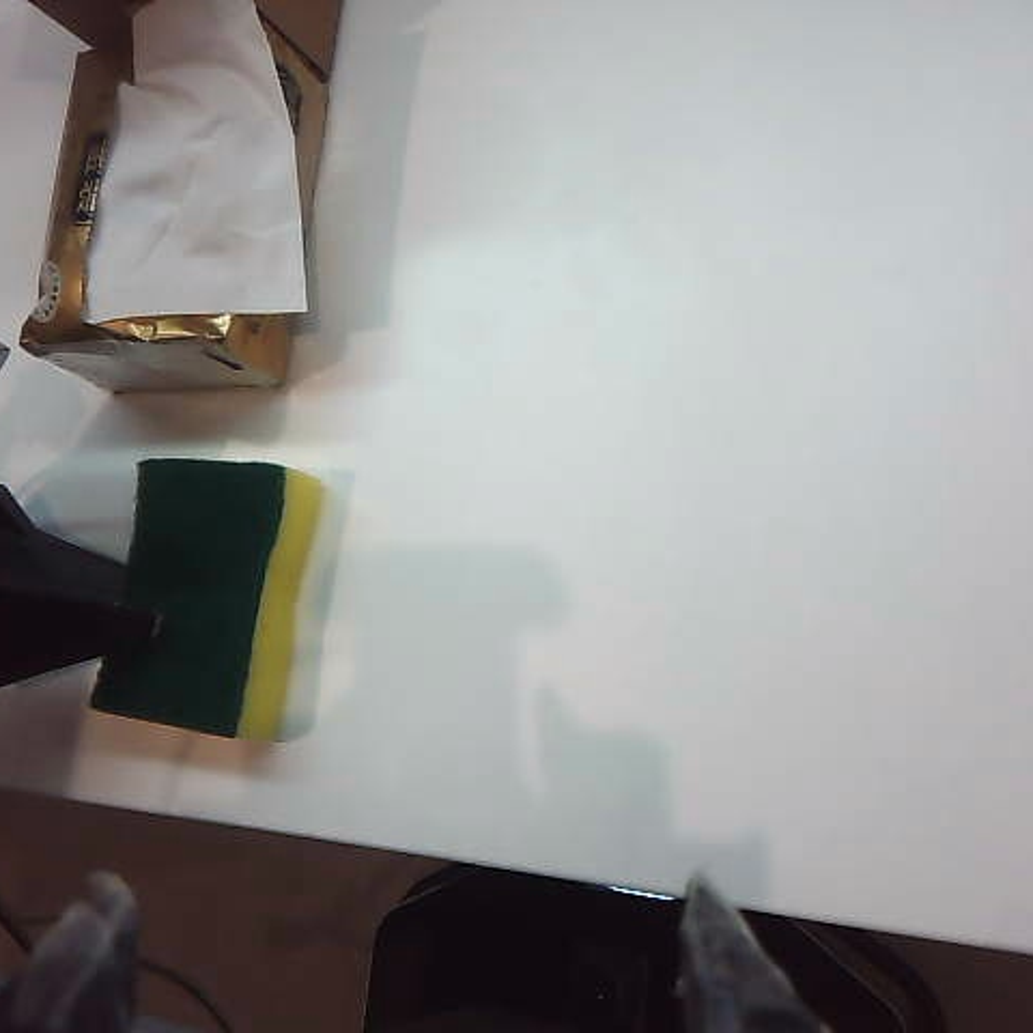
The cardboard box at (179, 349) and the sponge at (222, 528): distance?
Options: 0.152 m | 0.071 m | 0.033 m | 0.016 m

0.071 m

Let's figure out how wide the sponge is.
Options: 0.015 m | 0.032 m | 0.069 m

0.069 m

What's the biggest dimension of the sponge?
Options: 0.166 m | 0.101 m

0.101 m

